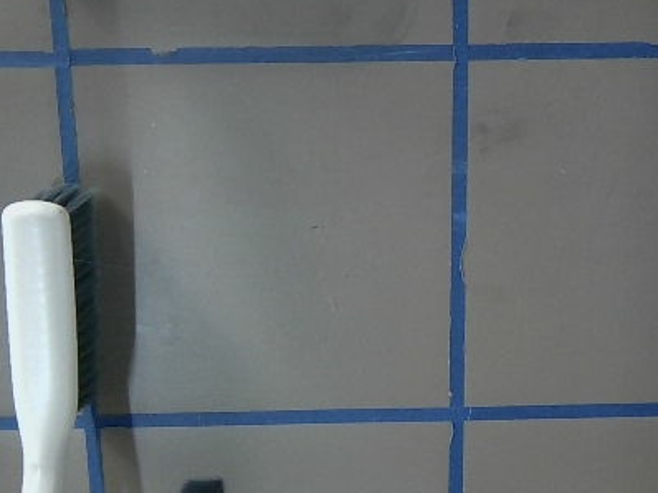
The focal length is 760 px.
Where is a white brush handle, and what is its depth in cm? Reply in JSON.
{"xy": [37, 232], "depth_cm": 43.0}
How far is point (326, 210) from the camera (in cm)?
48.6
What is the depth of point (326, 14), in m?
0.46
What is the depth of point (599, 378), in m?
0.51
